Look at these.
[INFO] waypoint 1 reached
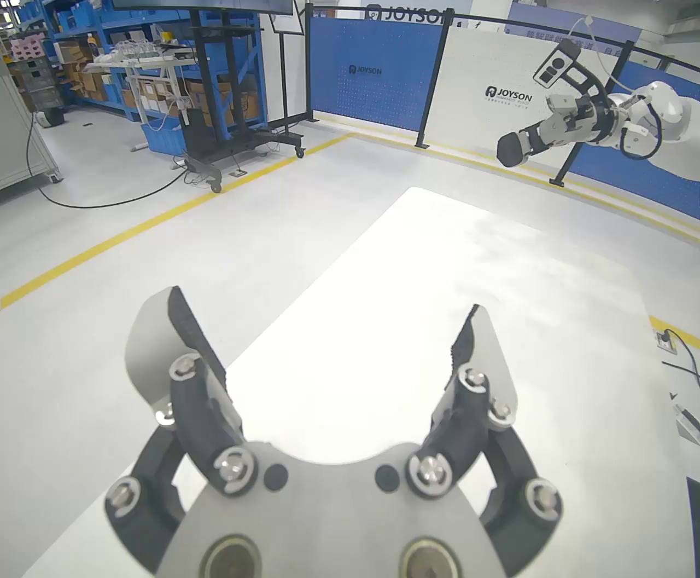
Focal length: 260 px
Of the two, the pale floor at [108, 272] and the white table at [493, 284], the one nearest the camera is the white table.
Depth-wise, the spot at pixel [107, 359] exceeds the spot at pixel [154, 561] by 0.92 metres.
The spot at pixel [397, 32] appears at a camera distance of 2.43 metres.
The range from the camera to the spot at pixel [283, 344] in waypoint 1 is 0.37 metres.
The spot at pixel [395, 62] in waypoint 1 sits 2.60 metres from the camera.
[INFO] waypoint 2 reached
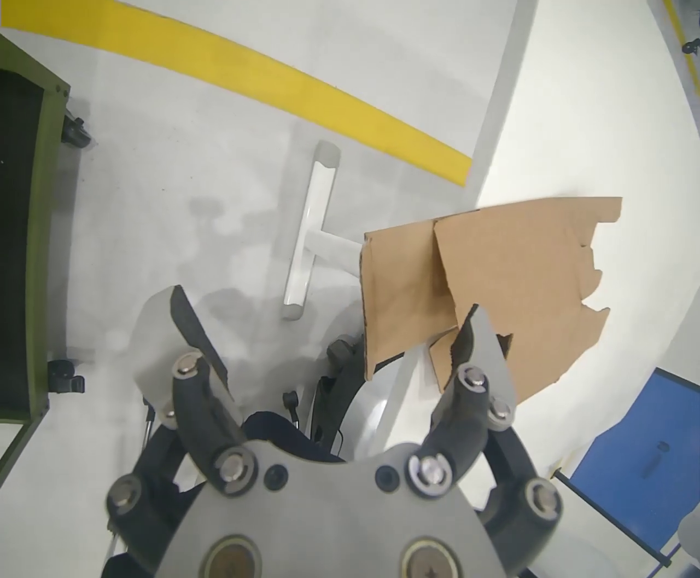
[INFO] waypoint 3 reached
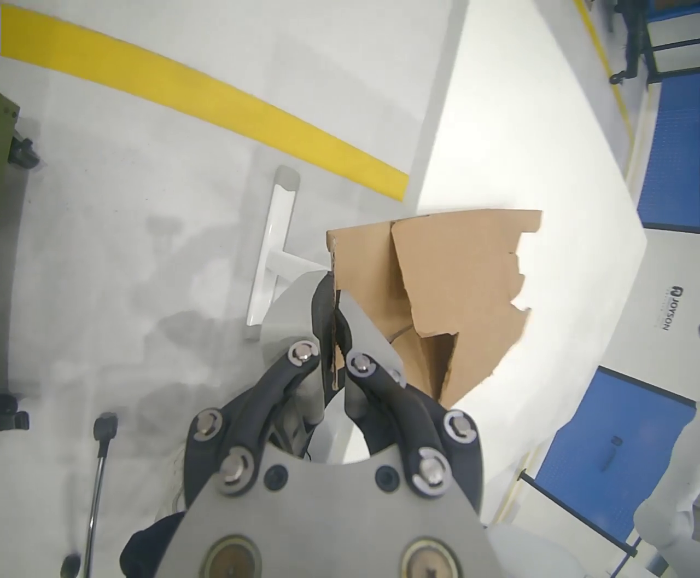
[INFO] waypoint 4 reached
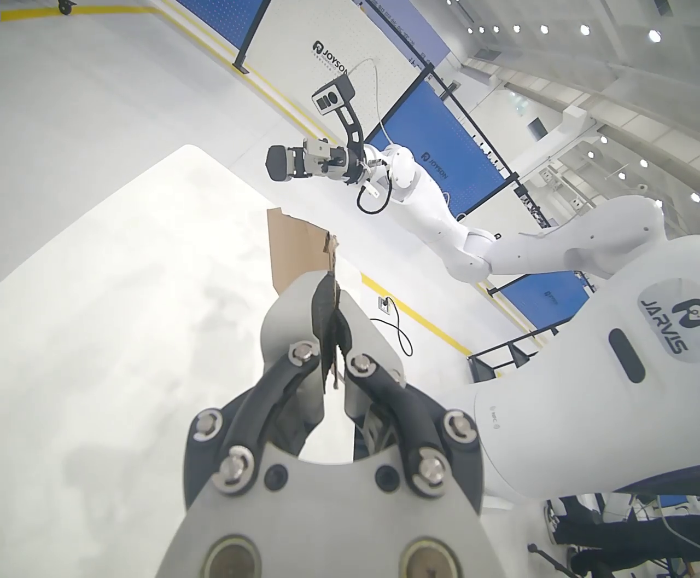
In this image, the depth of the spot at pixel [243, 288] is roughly 0.53 metres.
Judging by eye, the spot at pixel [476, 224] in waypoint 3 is 0.18 metres from the camera.
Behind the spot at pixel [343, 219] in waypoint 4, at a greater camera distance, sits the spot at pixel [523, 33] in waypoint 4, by 1.99 metres.
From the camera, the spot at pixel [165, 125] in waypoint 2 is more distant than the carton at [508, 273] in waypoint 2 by 0.39 metres.
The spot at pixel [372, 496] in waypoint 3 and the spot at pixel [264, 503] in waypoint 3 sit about 0.02 metres from each other.
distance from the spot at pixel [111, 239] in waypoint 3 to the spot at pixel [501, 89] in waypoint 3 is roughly 0.73 metres
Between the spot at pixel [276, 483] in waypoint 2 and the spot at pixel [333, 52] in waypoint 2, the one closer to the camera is the spot at pixel [276, 483] in waypoint 2.
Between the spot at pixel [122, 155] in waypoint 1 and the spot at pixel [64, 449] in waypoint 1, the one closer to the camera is the spot at pixel [64, 449] in waypoint 1.
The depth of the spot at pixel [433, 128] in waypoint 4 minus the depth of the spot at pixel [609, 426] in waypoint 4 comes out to 2.34 metres.
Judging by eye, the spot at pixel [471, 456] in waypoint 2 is 0.07 metres from the camera.
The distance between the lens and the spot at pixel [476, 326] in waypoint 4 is 2.96 metres.
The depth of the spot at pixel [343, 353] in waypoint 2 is 0.85 metres.
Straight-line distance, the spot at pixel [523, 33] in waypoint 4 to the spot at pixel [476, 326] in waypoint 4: 5.65 metres.
